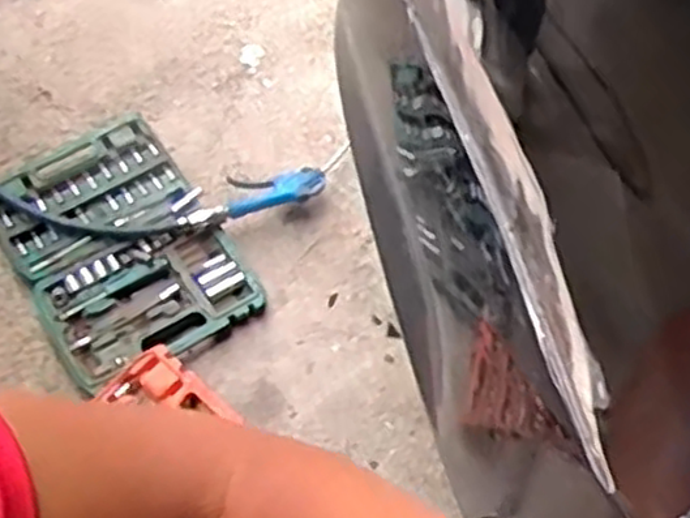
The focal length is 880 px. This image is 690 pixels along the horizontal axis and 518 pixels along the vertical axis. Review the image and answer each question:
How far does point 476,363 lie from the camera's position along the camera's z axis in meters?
0.608

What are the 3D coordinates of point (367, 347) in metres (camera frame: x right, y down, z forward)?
(0.028, 0.111, 1.095)

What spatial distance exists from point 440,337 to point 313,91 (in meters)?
0.769

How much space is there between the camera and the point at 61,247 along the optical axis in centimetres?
115.9

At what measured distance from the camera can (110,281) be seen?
3.713 ft

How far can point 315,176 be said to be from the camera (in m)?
1.186

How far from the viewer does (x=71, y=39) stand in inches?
56.17

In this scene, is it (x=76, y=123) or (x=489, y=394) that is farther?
(x=76, y=123)

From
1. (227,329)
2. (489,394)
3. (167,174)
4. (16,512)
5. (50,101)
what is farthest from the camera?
(50,101)

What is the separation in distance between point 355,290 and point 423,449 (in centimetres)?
23.2

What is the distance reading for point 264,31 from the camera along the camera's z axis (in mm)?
1418

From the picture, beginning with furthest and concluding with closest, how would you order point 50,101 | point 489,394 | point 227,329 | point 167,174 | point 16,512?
point 50,101 > point 167,174 > point 227,329 > point 489,394 > point 16,512

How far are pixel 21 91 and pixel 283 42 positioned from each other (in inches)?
15.95

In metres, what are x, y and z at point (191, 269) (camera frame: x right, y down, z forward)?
(-0.196, 0.014, 1.135)

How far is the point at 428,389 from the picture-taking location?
0.629 metres

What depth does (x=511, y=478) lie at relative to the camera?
22.14 inches

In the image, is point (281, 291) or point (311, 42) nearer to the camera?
point (281, 291)

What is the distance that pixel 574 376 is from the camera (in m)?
0.362

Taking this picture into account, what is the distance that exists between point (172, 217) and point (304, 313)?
220 millimetres

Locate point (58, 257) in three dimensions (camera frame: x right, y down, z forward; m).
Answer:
(-0.368, -0.001, 1.150)

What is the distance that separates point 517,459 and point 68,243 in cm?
77.6

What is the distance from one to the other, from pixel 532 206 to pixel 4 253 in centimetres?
96.4

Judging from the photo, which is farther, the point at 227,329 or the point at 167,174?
the point at 167,174
